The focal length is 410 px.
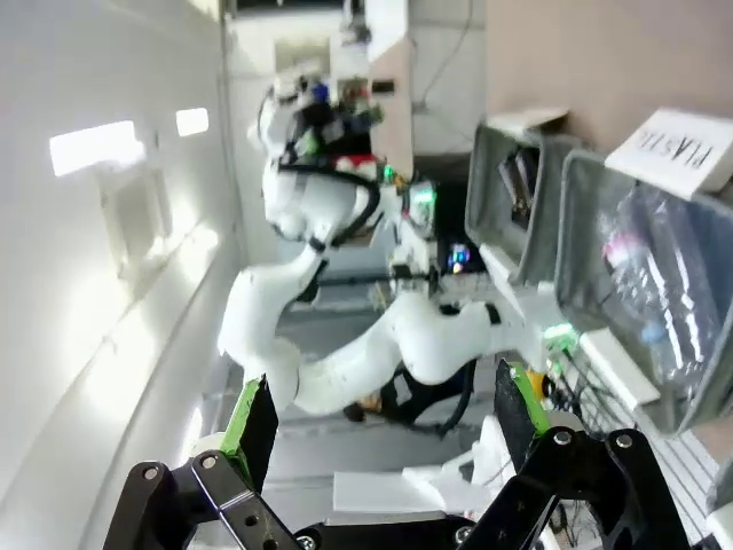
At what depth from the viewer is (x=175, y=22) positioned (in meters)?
3.112

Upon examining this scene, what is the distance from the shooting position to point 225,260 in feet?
15.279

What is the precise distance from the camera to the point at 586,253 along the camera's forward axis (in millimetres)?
503

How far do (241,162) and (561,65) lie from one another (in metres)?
5.089

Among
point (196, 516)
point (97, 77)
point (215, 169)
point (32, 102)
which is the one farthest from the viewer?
point (215, 169)

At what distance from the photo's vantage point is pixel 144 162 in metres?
2.739

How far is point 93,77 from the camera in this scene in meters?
1.950

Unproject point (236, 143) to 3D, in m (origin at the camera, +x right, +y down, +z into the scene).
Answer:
(-1.673, -1.790, 5.020)

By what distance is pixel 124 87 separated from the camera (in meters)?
2.347

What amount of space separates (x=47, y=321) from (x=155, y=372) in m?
1.208

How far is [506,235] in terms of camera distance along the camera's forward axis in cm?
76.7

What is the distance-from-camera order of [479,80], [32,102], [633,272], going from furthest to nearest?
1. [479,80]
2. [32,102]
3. [633,272]

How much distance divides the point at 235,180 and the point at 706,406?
548.1cm

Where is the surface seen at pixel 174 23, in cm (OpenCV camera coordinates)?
(-179.3, -242.5, 308.4)

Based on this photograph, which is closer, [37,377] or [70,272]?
[37,377]

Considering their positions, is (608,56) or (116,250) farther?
(116,250)

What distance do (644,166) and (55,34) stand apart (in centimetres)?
254.8

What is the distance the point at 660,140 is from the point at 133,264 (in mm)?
2897

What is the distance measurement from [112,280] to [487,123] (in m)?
2.376

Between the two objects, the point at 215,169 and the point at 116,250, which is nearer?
the point at 116,250

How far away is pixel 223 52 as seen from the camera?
462.8 centimetres

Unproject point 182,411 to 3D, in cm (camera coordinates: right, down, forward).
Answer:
(-149.0, 105.0, 306.2)

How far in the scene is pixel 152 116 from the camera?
2.845m
